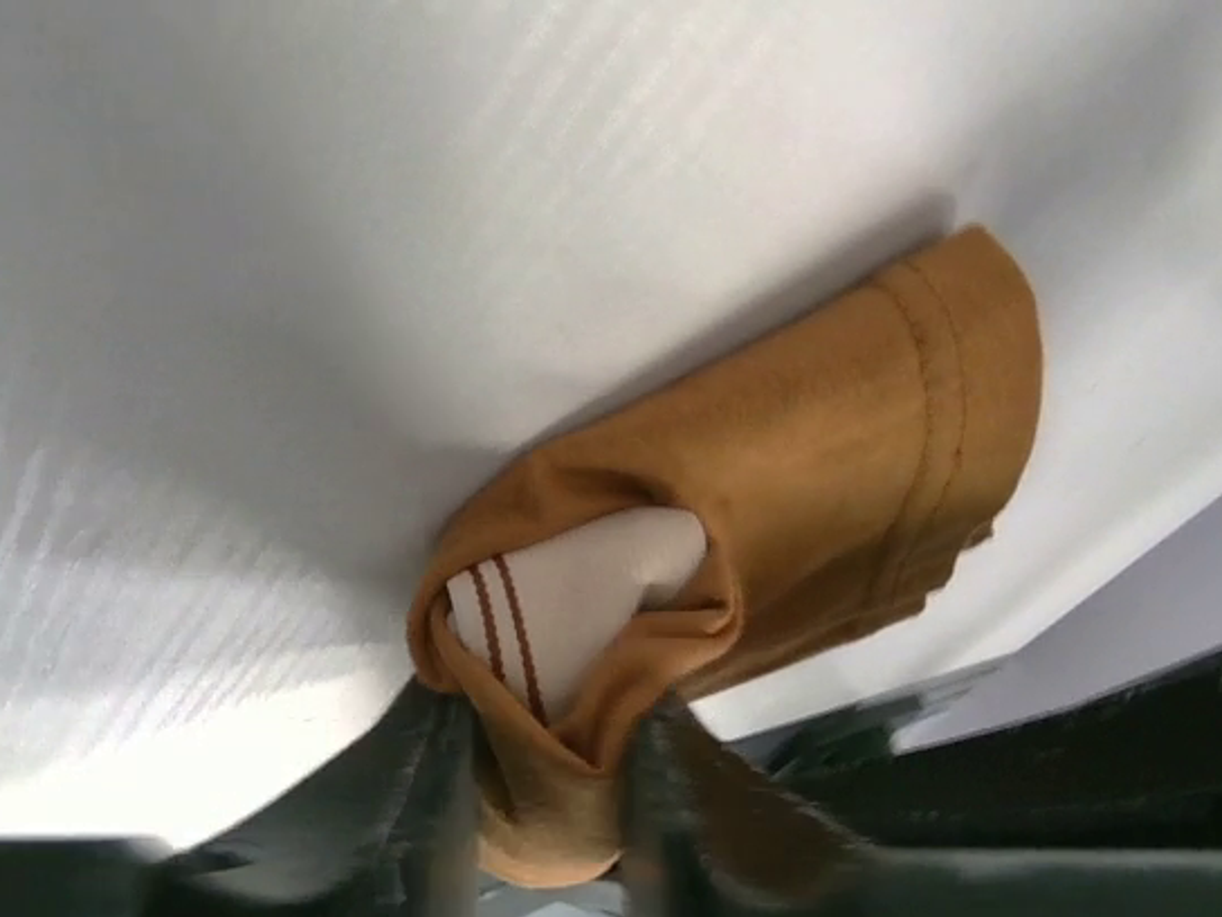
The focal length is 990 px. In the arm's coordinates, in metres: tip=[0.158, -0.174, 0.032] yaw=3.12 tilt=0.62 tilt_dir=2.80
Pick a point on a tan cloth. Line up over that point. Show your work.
Tan cloth: at (839, 443)
Spot straight below the gripper: (510, 579)
Gap right in the picture ≈ 0.047 m
Gap up in the picture ≈ 0.020 m
Picture right, in the arm's axes = (cos(yaw), sin(yaw)) = (cos(3.12), sin(3.12)) = (-1.000, 0.022)
Picture up, in the arm's axes = (-sin(yaw), cos(yaw)) = (-0.022, -1.000)
Move = gap right · picture right + gap up · picture up = 0.047 · (-1.000, 0.022) + 0.020 · (-0.022, -1.000) = (-0.047, -0.019) m
Goal = tip + move = (0.158, -0.174) + (-0.047, -0.019) = (0.111, -0.193) m
Length of the move = √((-0.047)² + (-0.019)²) = 0.051 m
Lined up already (within 0.02 m)? 0.051 ≥ 0.02, so no
